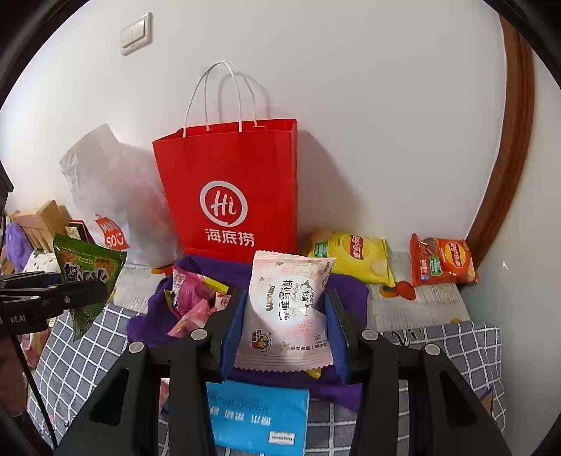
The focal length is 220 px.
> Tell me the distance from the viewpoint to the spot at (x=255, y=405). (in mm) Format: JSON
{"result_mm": 179}
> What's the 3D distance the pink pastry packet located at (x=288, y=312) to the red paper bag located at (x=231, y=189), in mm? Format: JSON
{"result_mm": 251}
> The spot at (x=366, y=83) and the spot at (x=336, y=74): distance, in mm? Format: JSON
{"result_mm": 52}
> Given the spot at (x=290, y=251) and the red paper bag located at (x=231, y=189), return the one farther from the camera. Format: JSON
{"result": "spot at (x=290, y=251)"}
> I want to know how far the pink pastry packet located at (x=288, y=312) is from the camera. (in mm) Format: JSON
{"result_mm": 101}
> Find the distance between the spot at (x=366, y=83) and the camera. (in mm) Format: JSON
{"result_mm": 272}
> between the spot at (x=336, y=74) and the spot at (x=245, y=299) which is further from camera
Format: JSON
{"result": "spot at (x=336, y=74)"}
